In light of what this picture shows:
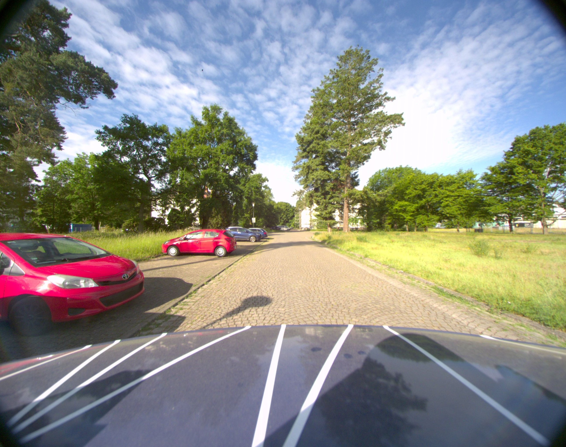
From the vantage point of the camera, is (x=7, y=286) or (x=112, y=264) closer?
(x=7, y=286)

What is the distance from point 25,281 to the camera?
9.70ft

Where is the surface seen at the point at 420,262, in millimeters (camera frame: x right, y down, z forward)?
(5581, 1509, 8130)

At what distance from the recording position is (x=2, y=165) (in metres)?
14.6

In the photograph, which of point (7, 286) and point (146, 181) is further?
point (146, 181)

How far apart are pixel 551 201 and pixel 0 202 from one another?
51.4m

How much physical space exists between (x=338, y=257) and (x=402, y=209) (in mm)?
32056

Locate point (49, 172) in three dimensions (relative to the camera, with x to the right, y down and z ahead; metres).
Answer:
(-42.81, -9.76, 36.21)

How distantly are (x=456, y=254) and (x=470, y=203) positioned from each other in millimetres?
28222

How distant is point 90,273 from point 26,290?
73 centimetres

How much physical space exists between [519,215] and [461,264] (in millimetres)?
24306

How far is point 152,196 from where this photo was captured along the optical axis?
31.9 meters

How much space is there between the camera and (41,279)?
308 cm

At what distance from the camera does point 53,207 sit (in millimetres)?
37843

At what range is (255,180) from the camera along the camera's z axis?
41542 mm

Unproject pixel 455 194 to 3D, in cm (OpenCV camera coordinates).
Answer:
(2573, -467, 2986)

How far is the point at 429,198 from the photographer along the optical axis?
106 feet

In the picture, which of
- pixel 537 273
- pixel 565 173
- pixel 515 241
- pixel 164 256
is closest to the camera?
pixel 537 273

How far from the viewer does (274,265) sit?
857 centimetres

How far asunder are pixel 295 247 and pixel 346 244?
11.9 ft

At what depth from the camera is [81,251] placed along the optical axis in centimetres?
428

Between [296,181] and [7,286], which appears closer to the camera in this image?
[7,286]

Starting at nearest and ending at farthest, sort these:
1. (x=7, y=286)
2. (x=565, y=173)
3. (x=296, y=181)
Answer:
(x=7, y=286), (x=565, y=173), (x=296, y=181)
